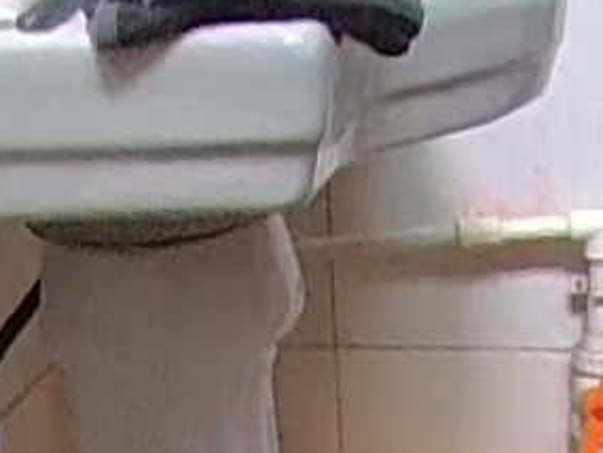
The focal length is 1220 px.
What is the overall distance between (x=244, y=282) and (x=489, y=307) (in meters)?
0.456

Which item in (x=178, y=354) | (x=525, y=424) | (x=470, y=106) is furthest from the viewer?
(x=525, y=424)

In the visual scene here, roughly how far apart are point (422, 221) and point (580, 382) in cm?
19.3

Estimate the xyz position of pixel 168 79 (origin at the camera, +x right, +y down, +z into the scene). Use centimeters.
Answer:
(-4.8, -5.3, 43.4)

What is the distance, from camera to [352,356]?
3.635 ft

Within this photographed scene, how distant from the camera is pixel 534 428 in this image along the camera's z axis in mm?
1197

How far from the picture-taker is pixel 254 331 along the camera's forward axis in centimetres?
73.8

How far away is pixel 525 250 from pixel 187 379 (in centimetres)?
43.3

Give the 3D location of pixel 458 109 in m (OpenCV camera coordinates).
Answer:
(0.070, -0.052, 0.549)

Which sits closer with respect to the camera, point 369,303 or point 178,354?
point 178,354

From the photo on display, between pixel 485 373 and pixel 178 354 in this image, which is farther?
pixel 485 373

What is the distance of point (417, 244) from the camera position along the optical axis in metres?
1.023

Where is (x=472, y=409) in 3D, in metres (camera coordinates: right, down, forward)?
(0.161, 0.172, 1.168)

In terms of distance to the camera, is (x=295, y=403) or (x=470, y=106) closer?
(x=470, y=106)

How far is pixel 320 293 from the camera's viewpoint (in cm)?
106.1

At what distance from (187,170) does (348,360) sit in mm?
716

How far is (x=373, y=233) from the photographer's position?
999mm

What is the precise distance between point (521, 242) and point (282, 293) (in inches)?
14.29

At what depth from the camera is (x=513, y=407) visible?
1.167 m

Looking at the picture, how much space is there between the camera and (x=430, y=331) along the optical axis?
3.665 feet

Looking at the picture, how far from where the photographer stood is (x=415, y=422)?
3.857 feet

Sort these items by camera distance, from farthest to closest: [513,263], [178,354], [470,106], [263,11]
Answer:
[513,263], [178,354], [470,106], [263,11]

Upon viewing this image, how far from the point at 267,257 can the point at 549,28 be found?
0.659 feet
